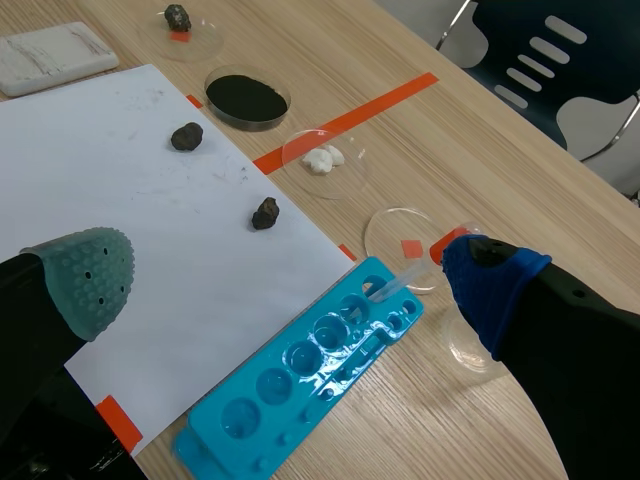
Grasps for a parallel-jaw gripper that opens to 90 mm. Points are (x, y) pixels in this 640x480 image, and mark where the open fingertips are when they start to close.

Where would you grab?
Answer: [[175, 128], [200, 155]]

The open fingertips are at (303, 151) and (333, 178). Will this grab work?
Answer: Yes

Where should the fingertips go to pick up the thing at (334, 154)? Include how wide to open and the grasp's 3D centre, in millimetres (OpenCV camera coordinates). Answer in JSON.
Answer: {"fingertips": [[307, 146], [341, 177]], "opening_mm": 49, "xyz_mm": [-2, -77, 395]}

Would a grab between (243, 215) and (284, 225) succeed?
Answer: Yes

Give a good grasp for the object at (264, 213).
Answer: [[248, 205], [283, 232]]

